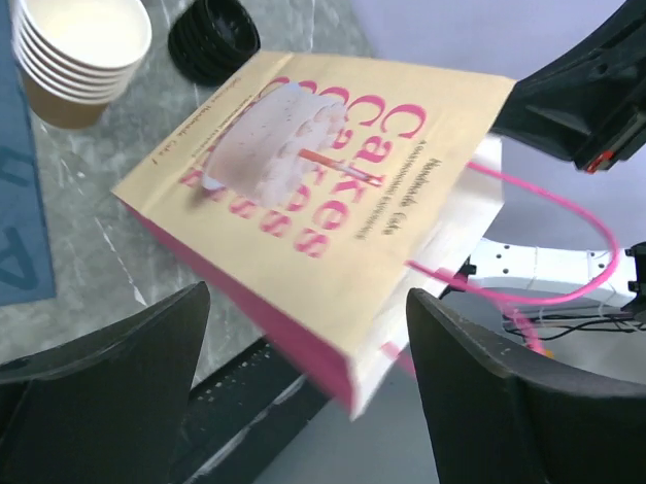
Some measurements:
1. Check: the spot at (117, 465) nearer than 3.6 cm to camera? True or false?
False
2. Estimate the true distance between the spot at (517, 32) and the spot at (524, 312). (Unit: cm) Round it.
Around 52 cm
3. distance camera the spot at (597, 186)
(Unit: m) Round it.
Around 0.69 m
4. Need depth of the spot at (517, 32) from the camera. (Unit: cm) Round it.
Around 66 cm
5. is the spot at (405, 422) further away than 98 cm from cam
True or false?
False
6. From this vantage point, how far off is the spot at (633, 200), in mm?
Around 660 mm
